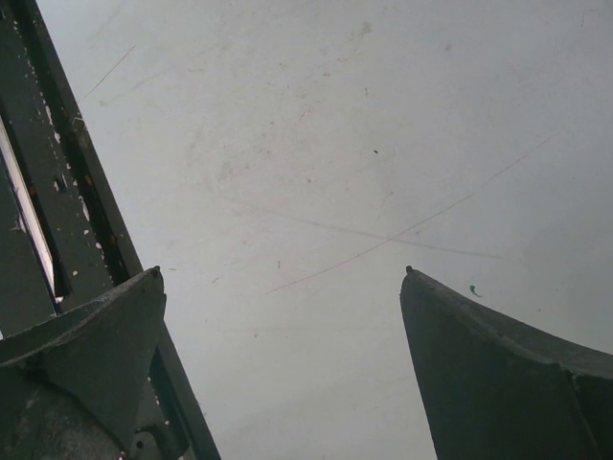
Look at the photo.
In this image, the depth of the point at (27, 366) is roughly 6.6 centimetres.
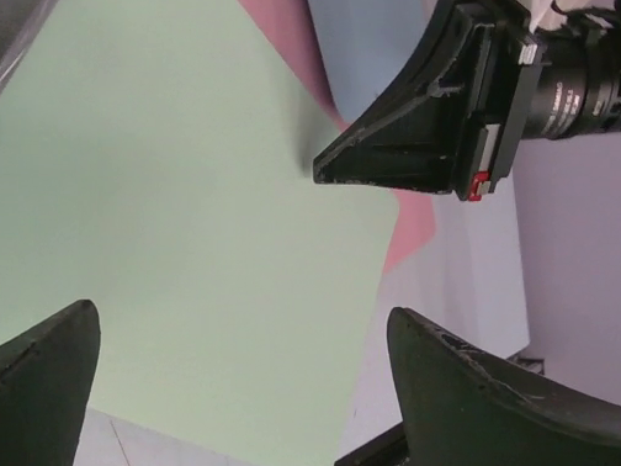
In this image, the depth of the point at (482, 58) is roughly 27.1 centimetres.
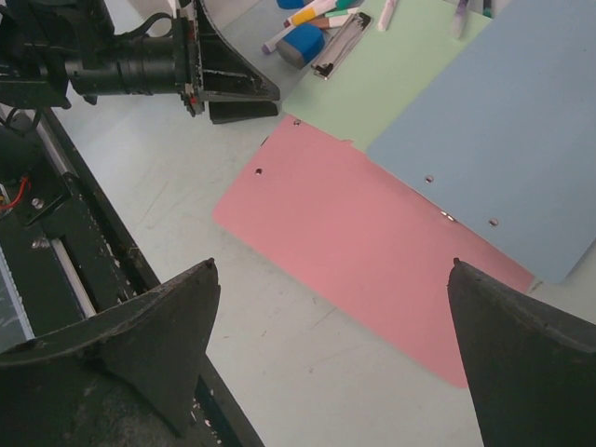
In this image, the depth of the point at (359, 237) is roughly 39.1 centimetres.
